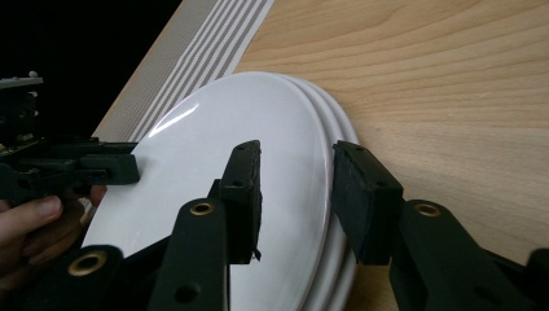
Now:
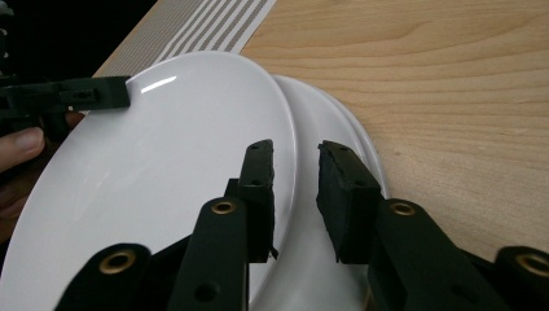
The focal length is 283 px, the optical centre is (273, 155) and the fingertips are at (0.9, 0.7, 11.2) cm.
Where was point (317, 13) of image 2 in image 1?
[307, 12]
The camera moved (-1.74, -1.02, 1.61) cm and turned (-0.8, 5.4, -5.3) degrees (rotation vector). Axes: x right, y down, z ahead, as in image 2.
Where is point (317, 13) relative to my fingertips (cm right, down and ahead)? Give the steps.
In image 1: (307, 12)
Lens distortion: small
With the camera's turn undone = (307, 12) rotated by (0.8, -5.4, 5.3) degrees = (294, 11)
Disparity in x = 294 - 317 = -23 px
Pixels from centre = 294 - 273 = 21 px
Depth = (focal length * move right - pixels from centre * move ahead) / disparity = (283 * (-1.74) - 21 * 1.61) / (-23) = (-492.42 - 33.81) / (-23) = -526.23 / (-23) = 22.9 cm
Right of the camera = (x - centre x) * depth / focal length = (317 - 273) * 22.9 / 283 = 3.6 cm
Down from the camera = (y - centre y) * depth / focal length = (13 - 155) * 22.9 / 283 = -11.5 cm
From the fingertips = (right, down, depth) - fingertips = (3.6, -11.5, 22.9) - (0.9, 0.7, 11.2) = (2.7, -12.2, 11.7) cm
Between the fingers? no
